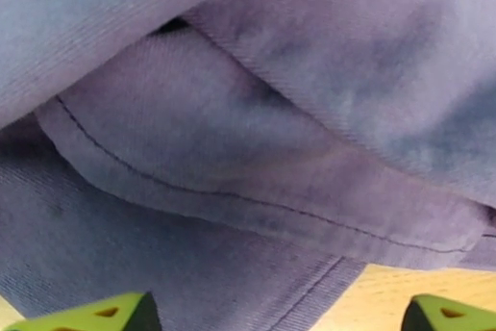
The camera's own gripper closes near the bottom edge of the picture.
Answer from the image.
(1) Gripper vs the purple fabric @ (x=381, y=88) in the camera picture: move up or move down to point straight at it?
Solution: up
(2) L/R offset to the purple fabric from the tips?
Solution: right 0.029 meters
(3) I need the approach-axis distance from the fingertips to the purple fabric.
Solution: 0.061 meters
